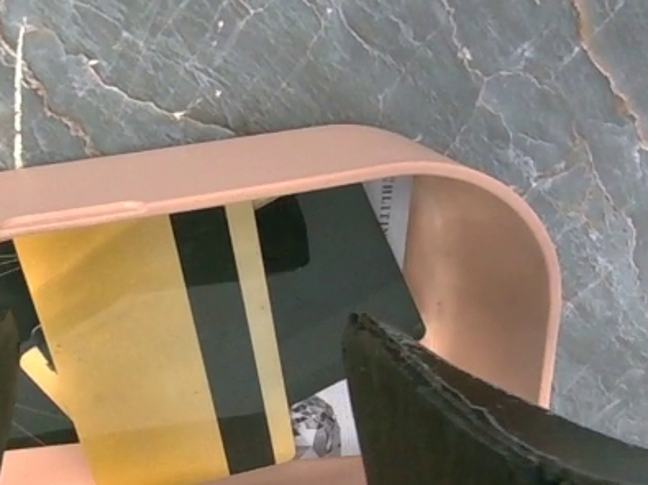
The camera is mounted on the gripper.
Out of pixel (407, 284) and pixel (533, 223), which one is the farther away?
pixel (407, 284)
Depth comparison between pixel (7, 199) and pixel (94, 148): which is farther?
pixel (94, 148)
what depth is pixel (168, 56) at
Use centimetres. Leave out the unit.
15.4
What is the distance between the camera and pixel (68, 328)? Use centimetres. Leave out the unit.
15.9
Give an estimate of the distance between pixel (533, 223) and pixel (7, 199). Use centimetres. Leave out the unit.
10.7
